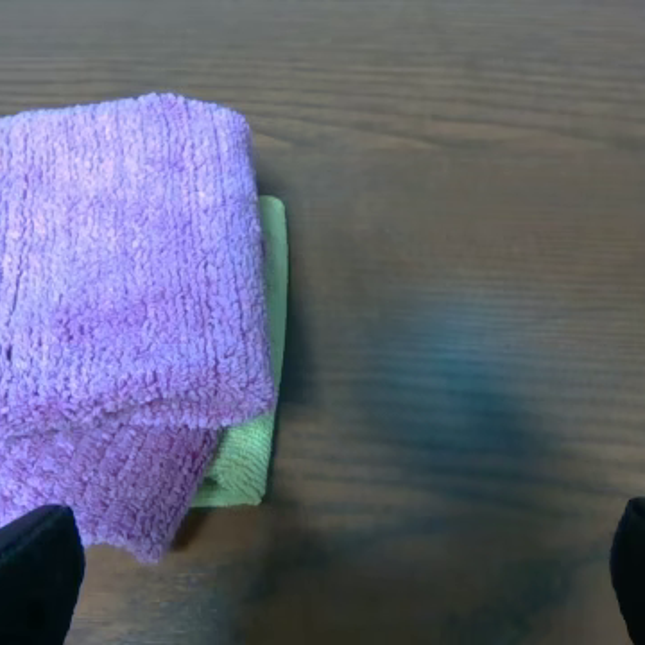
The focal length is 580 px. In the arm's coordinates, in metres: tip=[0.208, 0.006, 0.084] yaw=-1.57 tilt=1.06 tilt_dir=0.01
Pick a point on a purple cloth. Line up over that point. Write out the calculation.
Purple cloth: at (15, 366)
Spot straight below the gripper: (333, 616)
Gap right in the image: about -0.085 m
Gap up in the image: about 0.050 m
Image right, in the arm's axes = (cos(yaw), sin(yaw)) = (cos(-1.57), sin(-1.57)) = (0.001, -1.000)
Image up, in the arm's axes = (-sin(yaw), cos(yaw)) = (1.000, 0.001)
Move = gap right * image right + gap up * image up = -0.085 * (0.001, -1.000) + 0.050 * (1.000, 0.001) = (0.050, 0.085) m
Goal = tip + move = (0.208, 0.006) + (0.050, 0.085) = (0.258, 0.091) m
Length of the move = sqrt(0.050^2 + 0.085^2) = 0.099 m
Lined up before the move (within 0.02 m)? 0.099 >= 0.02, so no
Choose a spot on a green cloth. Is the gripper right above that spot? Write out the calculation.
Green cloth: at (233, 486)
Spot straight below the gripper: (333, 616)
Gap right in the image: about -0.033 m
Gap up in the image: about 0.036 m
Image right, in the arm's axes = (cos(yaw), sin(yaw)) = (cos(-1.57), sin(-1.57)) = (0.001, -1.000)
Image up, in the arm's axes = (-sin(yaw), cos(yaw)) = (1.000, 0.001)
Move = gap right * image right + gap up * image up = -0.033 * (0.001, -1.000) + 0.036 * (1.000, 0.001) = (0.036, 0.033) m
Goal = tip + move = (0.208, 0.006) + (0.036, 0.033) = (0.244, 0.039) m
Length of the move = sqrt(0.036^2 + 0.033^2) = 0.049 m
Lined up (within 0.02 m)? 0.049 >= 0.02, so no
